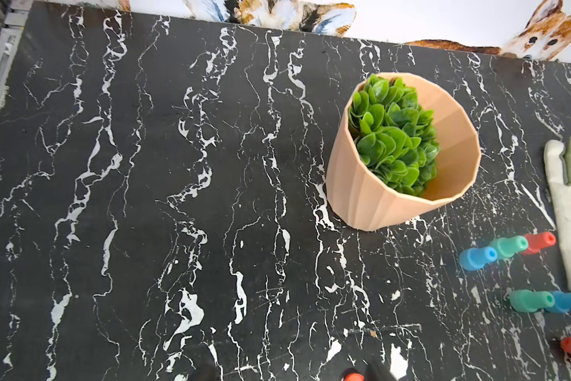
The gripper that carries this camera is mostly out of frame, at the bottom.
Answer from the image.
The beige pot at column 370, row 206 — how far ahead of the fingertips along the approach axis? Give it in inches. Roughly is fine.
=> The remaining forward travel before the fingers are even with the beige pot at column 370, row 206 is 7 in.
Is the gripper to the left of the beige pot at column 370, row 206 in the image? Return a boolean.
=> True
